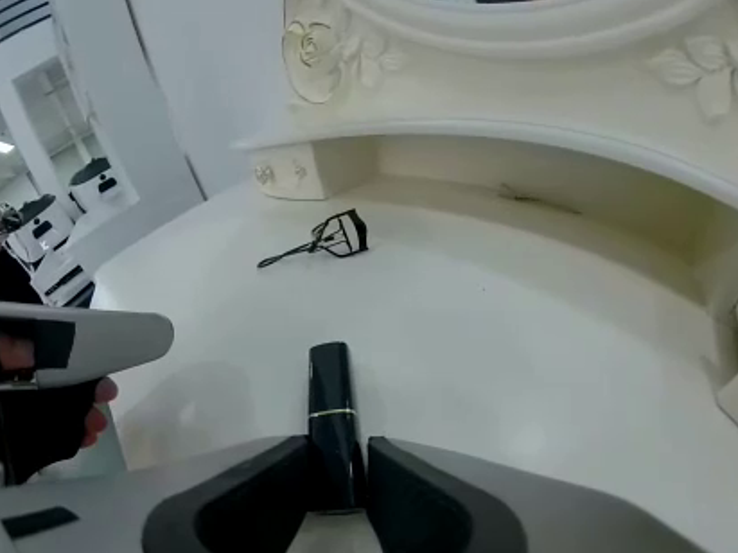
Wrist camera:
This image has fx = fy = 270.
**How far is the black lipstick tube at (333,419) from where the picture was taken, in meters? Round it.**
0.10 m.

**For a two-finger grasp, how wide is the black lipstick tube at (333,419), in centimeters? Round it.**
2 cm.

